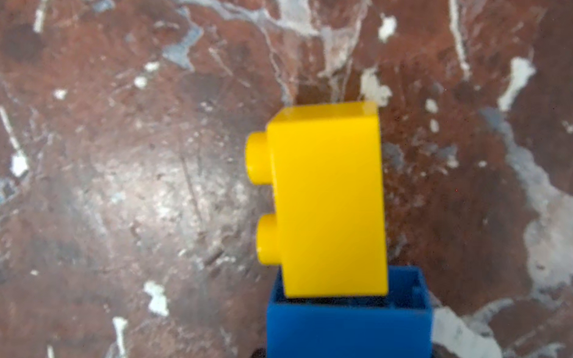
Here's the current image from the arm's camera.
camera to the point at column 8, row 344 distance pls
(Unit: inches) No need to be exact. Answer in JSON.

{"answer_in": 5}

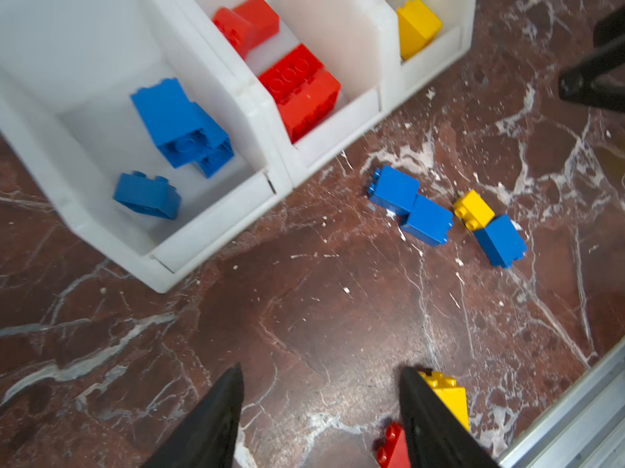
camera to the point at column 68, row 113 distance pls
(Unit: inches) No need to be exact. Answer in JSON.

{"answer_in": 9}

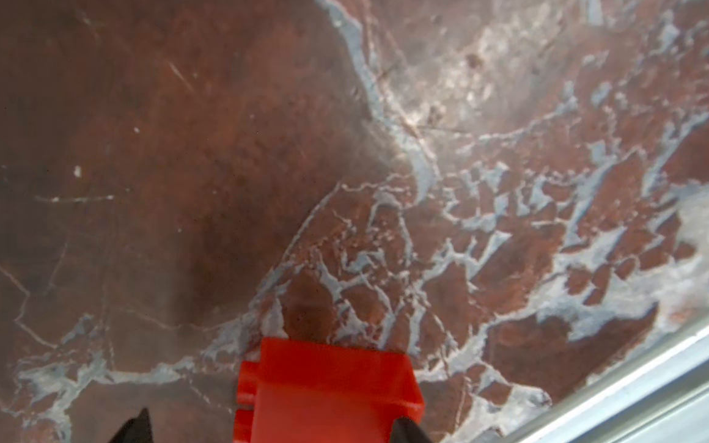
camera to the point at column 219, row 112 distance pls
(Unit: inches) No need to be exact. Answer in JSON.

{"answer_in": 3}

